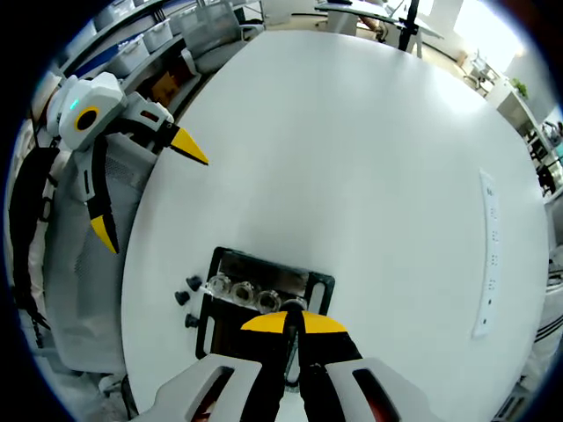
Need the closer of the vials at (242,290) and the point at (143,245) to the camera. The vials at (242,290).
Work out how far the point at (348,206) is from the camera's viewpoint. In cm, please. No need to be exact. About 21 centimeters.
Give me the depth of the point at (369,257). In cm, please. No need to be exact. About 19 centimeters.
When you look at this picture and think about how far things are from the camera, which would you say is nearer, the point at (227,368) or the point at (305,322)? The point at (227,368).
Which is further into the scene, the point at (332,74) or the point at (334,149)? The point at (332,74).
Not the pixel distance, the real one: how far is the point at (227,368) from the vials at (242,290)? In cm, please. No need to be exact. About 10 centimeters.
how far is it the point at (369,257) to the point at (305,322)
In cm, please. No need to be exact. About 13 centimeters.
